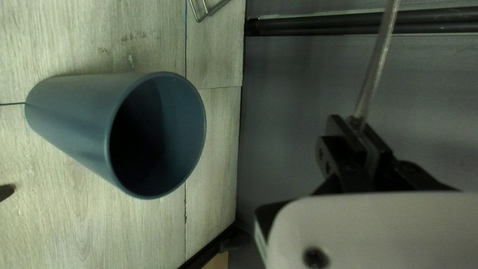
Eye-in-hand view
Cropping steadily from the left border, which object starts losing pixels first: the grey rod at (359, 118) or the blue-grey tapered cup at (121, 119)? The blue-grey tapered cup.
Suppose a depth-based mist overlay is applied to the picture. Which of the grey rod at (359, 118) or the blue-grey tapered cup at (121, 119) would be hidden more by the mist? The blue-grey tapered cup.
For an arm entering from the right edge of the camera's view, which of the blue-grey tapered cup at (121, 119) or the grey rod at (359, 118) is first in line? The grey rod.
